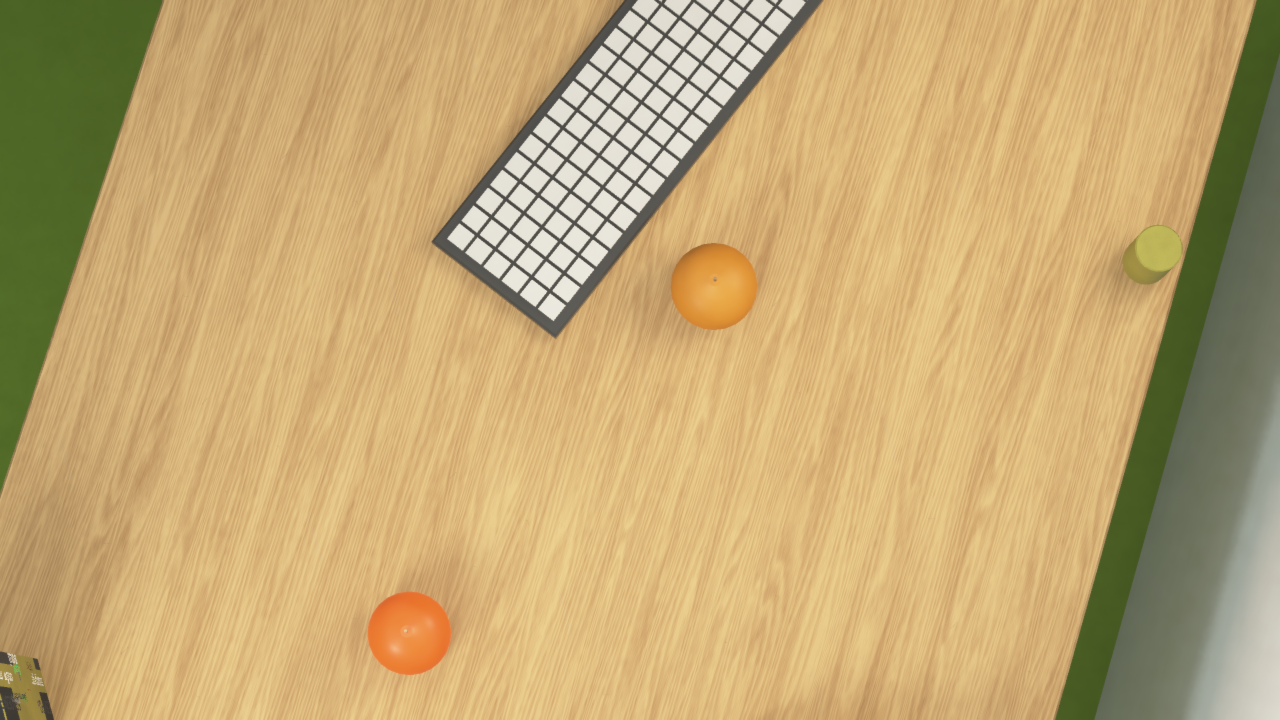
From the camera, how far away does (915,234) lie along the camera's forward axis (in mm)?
2533

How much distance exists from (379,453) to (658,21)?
1.397 feet

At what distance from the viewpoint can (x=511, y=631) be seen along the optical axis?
8.166ft

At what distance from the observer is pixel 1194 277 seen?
10.404 feet

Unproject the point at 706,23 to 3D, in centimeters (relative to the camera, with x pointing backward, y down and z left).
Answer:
(-254.0, -27.9, -5.5)

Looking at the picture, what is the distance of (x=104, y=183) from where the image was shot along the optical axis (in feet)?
8.331

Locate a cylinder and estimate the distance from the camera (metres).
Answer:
[1152, 254], 2.463 metres

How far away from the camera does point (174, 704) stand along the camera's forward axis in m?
2.481

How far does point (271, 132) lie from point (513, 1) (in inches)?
9.04

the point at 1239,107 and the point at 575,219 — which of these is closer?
the point at 575,219

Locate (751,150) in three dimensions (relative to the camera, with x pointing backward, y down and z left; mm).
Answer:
(-2543, -174, -93)

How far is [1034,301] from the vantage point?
2.526m

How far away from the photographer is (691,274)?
246.7 cm

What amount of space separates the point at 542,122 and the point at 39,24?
2.909 feet

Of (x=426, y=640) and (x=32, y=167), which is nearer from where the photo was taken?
(x=426, y=640)

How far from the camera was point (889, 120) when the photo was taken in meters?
2.546

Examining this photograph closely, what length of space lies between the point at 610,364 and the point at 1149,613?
714mm
